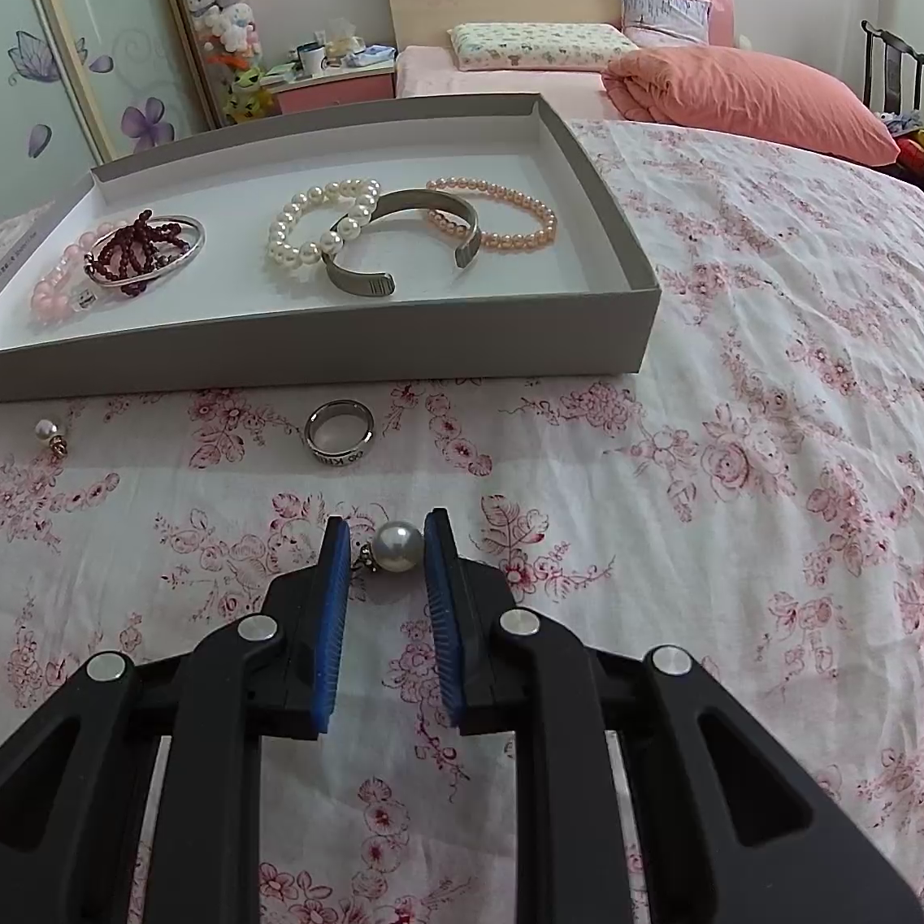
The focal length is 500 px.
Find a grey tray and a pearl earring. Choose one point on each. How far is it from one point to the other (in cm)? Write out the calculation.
Grey tray: at (267, 366), depth ≈ 15.9 cm
Pearl earring: at (395, 546), depth ≈ 11.8 cm
Difference across the image ≈ 6.2 cm
Depth difference = 15.9 − 11.8 = 4.1 cm
Distance = √(difference across the image² + depth difference²) = √(6.2² + 4.1²) = 7.4 cm
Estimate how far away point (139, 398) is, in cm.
17.9
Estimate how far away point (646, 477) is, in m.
0.129
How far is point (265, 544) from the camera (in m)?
0.134
